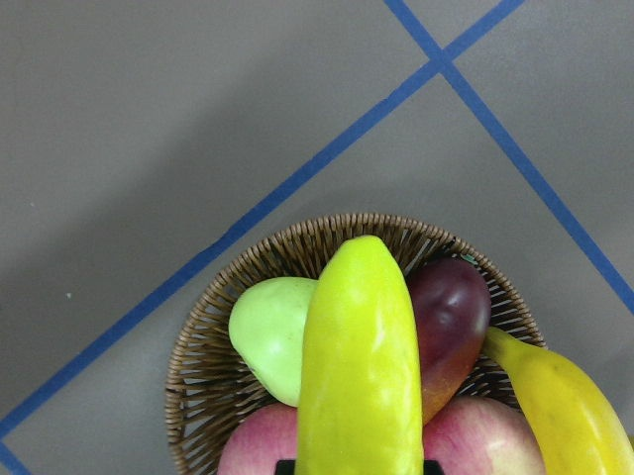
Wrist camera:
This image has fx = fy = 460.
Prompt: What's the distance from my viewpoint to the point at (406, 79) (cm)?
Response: 30.8 cm

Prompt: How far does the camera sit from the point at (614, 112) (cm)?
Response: 31.3 cm

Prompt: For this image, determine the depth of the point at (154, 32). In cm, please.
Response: 30.2 cm

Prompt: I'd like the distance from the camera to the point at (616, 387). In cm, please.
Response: 32.1 cm

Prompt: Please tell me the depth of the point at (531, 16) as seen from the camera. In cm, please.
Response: 30.8 cm

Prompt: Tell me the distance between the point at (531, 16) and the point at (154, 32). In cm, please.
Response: 25.3 cm

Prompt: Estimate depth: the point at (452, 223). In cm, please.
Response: 31.3 cm

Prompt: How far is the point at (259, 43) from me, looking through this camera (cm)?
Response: 30.4 cm

